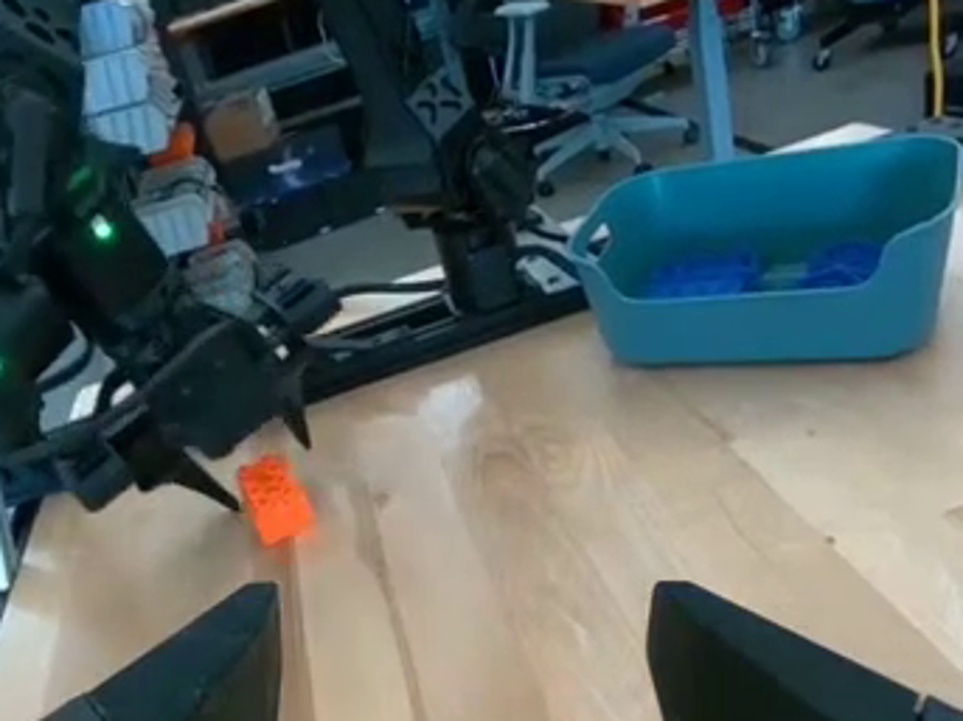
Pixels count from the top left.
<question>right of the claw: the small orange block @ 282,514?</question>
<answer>No</answer>
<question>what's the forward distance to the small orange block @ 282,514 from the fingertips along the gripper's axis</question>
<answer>36.9 centimetres</answer>
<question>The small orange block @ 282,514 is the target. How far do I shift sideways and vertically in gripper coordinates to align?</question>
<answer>6.5 centimetres left, 15.1 centimetres down</answer>
